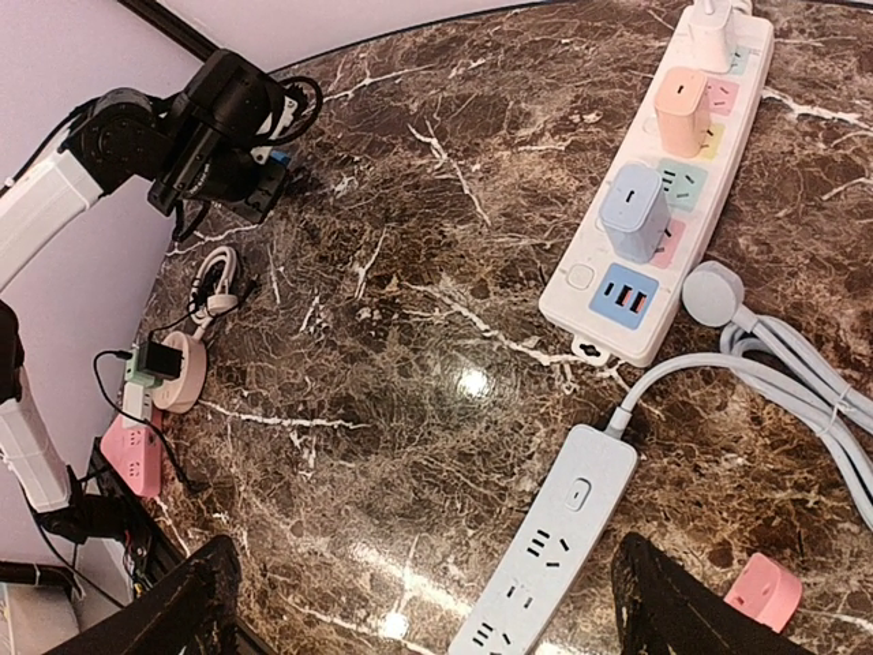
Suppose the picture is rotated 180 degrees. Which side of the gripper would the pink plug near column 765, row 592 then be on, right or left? Left.
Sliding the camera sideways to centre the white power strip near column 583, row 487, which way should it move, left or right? Right.
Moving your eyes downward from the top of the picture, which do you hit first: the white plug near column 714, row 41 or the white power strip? The white plug.
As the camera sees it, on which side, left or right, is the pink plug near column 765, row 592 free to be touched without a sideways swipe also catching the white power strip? Right.
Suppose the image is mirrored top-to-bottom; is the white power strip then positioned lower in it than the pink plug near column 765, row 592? Yes.
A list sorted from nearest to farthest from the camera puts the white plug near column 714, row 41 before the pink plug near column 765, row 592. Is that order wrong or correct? Wrong.
